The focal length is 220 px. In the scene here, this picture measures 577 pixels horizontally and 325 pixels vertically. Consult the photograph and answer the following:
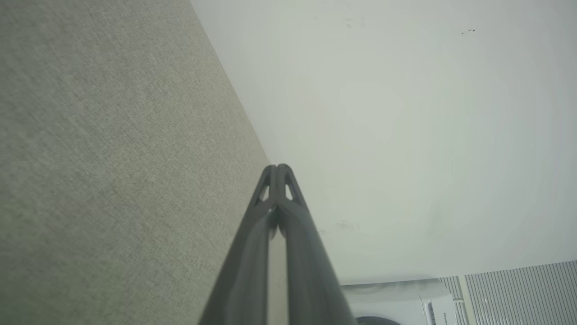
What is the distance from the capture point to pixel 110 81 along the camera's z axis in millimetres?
168

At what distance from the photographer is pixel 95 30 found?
16.6 centimetres

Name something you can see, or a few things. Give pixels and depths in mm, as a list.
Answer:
- white appliance [396,302]: 1082 mm

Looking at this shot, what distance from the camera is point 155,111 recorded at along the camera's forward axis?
206mm

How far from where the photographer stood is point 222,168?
0.291 meters

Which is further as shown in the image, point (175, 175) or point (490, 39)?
point (490, 39)

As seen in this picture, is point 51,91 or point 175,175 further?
point 175,175

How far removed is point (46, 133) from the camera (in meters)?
0.123

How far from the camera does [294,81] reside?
595mm

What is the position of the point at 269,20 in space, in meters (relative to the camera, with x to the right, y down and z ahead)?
(-0.041, -0.315, 0.516)

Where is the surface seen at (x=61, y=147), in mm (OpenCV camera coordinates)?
(-137, -4, 129)

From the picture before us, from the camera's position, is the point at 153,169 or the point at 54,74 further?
the point at 153,169

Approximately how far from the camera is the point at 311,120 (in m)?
0.657

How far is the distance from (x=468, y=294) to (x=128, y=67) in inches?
63.54

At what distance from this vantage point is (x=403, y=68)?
565 millimetres

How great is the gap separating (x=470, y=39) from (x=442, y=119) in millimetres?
215

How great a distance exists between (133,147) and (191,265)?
0.388ft

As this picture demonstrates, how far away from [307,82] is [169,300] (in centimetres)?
54.5
